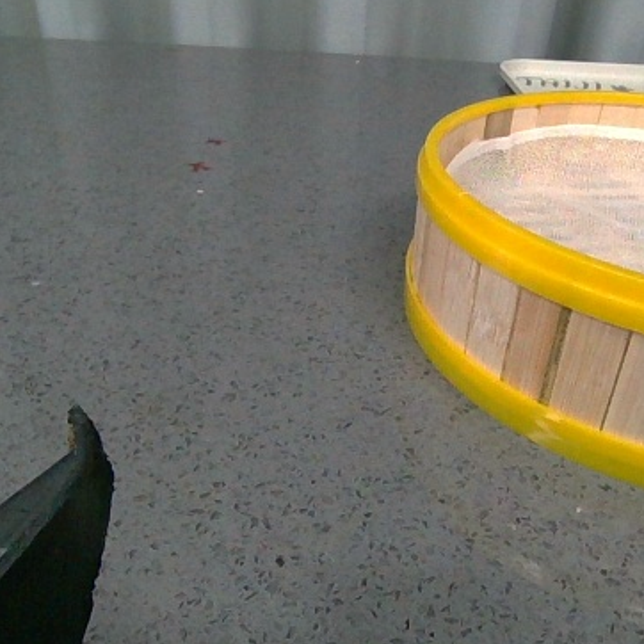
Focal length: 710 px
Input: Figure out the distance from the fingertips to the yellow-rimmed wooden steamer basket near [619, 367]. Measure in centimeters. Use a full sentence.
Output: The separation between the fingertips and the yellow-rimmed wooden steamer basket near [619, 367] measures 12.3cm.
